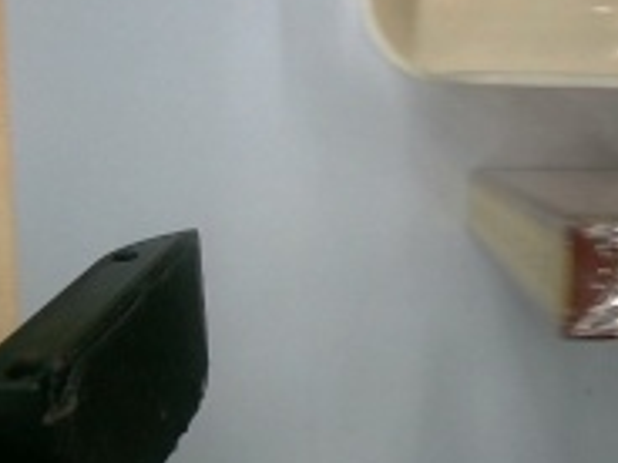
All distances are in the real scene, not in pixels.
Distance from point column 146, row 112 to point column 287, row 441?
0.126 meters.
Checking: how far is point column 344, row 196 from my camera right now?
0.255 meters.
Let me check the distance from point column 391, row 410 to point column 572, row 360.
0.069 meters.
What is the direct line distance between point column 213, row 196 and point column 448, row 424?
0.118 meters.
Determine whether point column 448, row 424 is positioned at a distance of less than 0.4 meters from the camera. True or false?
True.
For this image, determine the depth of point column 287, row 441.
0.269 meters.
